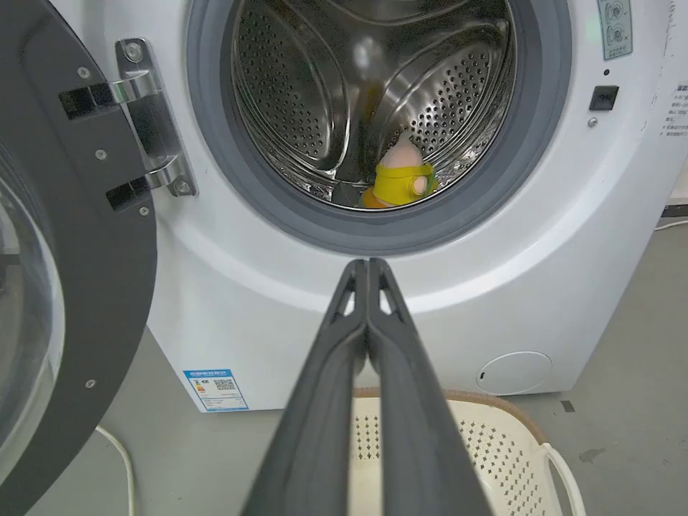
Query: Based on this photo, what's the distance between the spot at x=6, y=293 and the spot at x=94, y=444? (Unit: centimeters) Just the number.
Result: 47
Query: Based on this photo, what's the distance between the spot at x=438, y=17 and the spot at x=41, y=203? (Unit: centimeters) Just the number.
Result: 63
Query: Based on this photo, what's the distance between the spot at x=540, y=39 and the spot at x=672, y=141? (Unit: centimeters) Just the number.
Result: 17
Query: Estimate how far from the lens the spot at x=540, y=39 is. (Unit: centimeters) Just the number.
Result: 27
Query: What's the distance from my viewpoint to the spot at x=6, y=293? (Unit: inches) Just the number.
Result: 10
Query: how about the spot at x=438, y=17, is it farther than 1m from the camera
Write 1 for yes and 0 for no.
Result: 0
